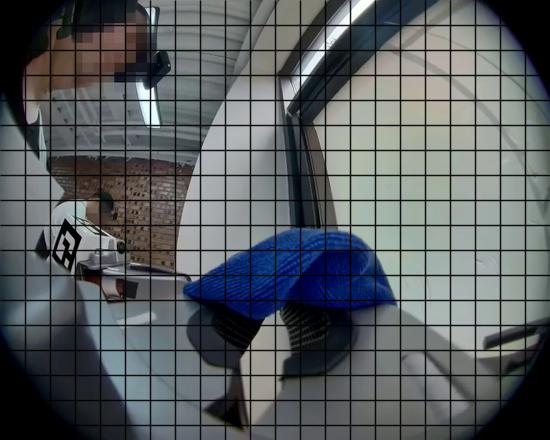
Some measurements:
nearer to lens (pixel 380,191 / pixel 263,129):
Pixel 380,191
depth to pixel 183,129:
124.3 cm
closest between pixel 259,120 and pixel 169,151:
Pixel 259,120
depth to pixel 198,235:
26.2 cm
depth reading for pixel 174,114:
121.2 cm
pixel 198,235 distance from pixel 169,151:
200.4 cm
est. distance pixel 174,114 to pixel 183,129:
36.1 cm
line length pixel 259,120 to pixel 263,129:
5.7 cm
